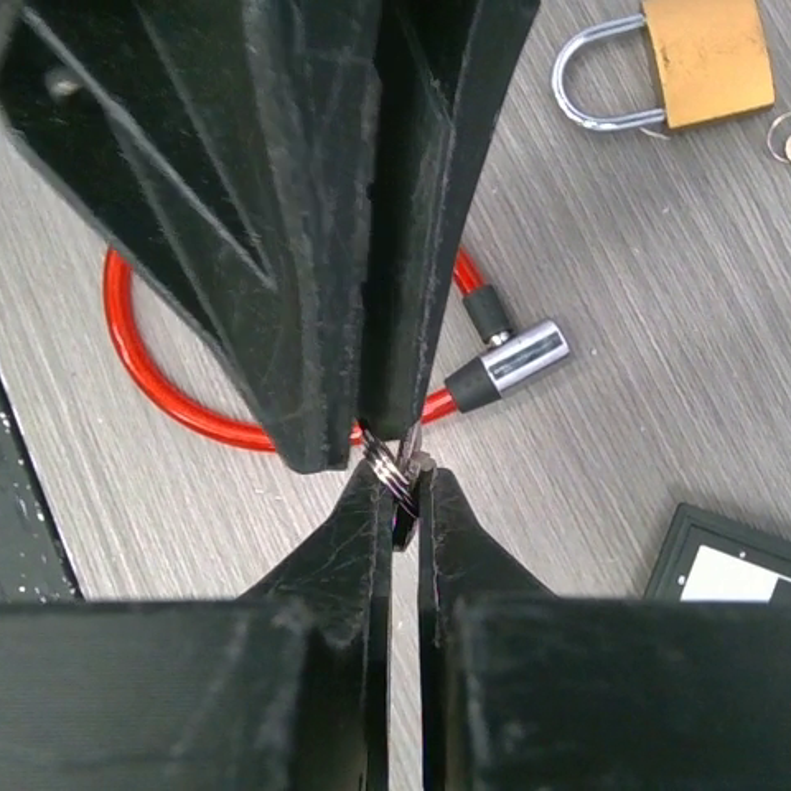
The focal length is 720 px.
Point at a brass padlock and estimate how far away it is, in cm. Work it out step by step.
Pixel: (714, 74)
Edges: (553, 68), (768, 62)
Size in the image = sqrt((768 - 553)^2 + (68 - 62)^2) = 215 px
Real size ≈ 10.0 cm
Distance from the camera = focal length * real size / size in the image = 720 * 10.0 / 215 = 33.5 cm
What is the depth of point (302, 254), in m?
0.09
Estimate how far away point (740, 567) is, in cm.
32.1
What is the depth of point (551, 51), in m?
0.36
